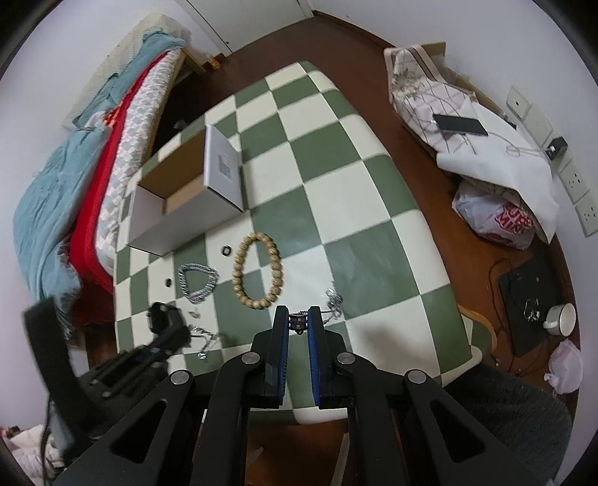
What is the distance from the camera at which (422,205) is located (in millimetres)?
614

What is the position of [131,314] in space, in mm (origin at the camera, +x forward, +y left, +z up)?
(338, 310, -113)

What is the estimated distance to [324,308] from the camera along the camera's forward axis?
8.55 inches

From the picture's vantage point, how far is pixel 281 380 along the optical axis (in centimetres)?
6.8

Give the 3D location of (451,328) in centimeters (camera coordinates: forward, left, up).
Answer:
(16.7, -13.9, -6.7)

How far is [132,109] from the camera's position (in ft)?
2.281

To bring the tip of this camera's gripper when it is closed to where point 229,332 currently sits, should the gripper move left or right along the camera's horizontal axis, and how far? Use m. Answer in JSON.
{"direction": "left", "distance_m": 0.080}

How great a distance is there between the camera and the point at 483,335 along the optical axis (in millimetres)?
205

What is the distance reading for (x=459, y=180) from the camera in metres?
0.582

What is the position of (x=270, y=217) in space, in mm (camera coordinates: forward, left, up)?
(266, 32, 43)

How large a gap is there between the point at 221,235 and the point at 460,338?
296 millimetres

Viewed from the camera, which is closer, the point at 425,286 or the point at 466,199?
the point at 425,286

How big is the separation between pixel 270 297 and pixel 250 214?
0.109 meters

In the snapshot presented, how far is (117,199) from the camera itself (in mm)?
504

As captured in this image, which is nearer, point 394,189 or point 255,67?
point 394,189

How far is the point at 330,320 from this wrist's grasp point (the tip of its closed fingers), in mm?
92

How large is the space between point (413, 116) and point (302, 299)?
1.940ft

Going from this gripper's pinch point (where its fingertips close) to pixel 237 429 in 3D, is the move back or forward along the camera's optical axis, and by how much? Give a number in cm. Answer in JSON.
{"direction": "back", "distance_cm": 8.6}

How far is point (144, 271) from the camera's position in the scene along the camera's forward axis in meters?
0.345

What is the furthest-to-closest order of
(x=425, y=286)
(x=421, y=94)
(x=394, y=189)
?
1. (x=421, y=94)
2. (x=394, y=189)
3. (x=425, y=286)

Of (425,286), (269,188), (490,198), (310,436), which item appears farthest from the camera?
(310,436)

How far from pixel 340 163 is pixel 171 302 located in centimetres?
29.9

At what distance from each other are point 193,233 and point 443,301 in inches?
12.18

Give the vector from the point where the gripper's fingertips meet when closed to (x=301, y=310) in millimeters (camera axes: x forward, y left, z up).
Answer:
(96, -3, -19)

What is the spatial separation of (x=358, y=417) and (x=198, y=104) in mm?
1869

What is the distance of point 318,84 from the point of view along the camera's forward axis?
0.302 meters

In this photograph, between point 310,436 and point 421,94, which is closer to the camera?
point 421,94
